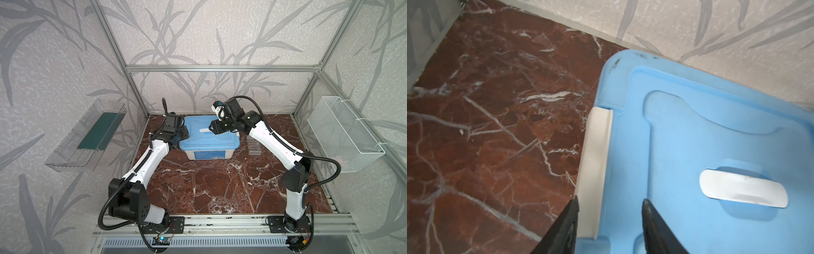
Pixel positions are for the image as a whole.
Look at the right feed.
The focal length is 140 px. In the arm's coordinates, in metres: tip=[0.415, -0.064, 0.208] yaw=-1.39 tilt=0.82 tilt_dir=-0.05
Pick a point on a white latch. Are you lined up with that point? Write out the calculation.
White latch: pixel (595, 164)
Where the gripper would land, going straight down: (602, 204)
Error right in the image ≈ -0.006 m
Error up in the image ≈ 0.028 m
Image right, in the arm's axes = (cos(yaw), sin(yaw)) = (cos(-1.39), sin(-1.39)) = (0.180, -0.984)
Image up, in the arm's axes = (-sin(yaw), cos(yaw)) = (0.984, 0.180)
Move = error right × image right + error up × image up = -0.006 × (0.180, -0.984) + 0.028 × (0.984, 0.180) = (0.026, 0.011) m
Goal = tip + move = (0.415, -0.064) + (0.026, 0.011) = (0.441, -0.053) m
Length of the move = √(0.026² + 0.011²) = 0.028 m
Lined up (within 0.02 m)? 0.028 ≥ 0.02, so no
